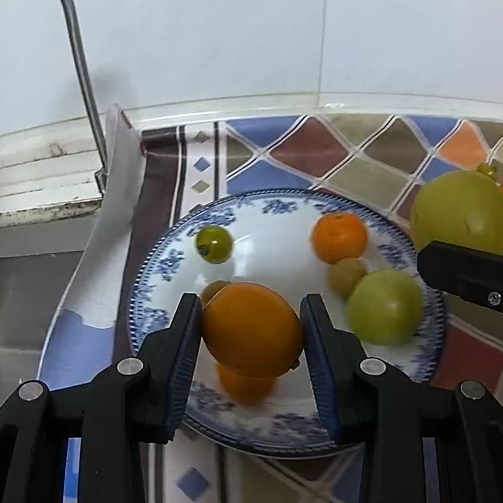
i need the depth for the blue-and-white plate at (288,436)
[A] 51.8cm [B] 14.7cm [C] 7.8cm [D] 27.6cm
[B]
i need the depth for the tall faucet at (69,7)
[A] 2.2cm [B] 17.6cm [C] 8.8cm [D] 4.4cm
[B]
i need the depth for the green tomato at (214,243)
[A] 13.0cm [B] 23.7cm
[B]
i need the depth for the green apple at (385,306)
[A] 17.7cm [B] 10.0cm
[A]
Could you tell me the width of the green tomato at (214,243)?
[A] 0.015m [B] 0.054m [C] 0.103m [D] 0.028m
[D]
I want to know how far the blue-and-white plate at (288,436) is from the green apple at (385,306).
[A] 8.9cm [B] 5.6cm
[A]
